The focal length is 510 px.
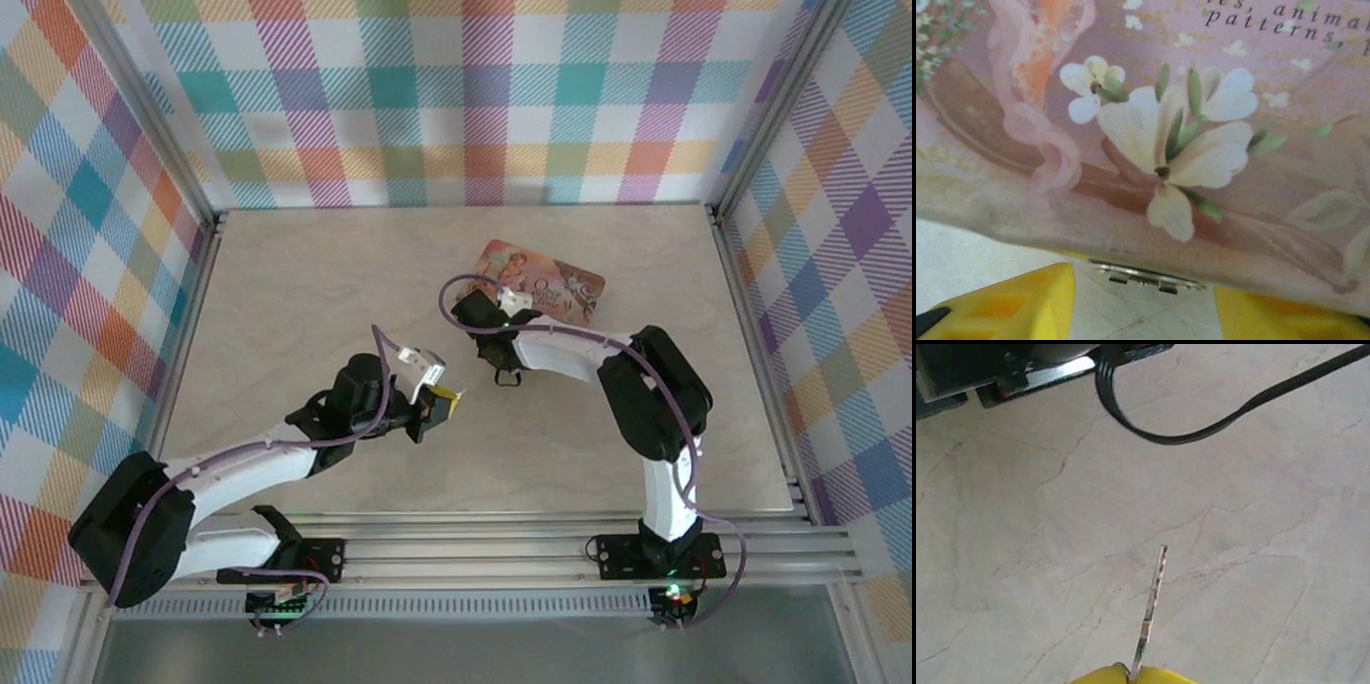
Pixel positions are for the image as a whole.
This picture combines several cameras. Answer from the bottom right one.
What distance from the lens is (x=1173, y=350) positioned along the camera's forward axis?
36.3 cm

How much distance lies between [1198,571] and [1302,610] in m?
0.063

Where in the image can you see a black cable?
(1280,391)

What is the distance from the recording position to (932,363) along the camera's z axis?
14.0 cm

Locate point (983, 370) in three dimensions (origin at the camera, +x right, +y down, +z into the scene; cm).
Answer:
(-4.7, -4.3, 14.8)

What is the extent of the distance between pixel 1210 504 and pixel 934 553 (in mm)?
153

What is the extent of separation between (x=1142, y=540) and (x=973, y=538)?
0.084m

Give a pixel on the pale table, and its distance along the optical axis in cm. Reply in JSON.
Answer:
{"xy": [916, 582], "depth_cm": 21.0}

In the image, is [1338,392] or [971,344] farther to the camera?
[1338,392]

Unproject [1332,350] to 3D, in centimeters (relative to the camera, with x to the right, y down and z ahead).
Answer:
(16.9, -14.6, 45.1)

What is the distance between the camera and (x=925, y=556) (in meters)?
0.217

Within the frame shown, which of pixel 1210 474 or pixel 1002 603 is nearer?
pixel 1002 603

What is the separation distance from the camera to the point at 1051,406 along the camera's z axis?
0.956 feet

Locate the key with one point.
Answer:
[1151, 607]

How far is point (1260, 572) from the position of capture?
0.922 feet

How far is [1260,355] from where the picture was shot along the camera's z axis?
40.3cm

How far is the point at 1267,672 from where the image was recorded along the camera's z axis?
24.9cm

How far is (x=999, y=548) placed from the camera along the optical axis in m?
0.232

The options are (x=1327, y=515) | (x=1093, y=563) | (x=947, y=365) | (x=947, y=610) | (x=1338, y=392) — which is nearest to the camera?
(x=947, y=365)

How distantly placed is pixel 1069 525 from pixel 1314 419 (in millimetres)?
223
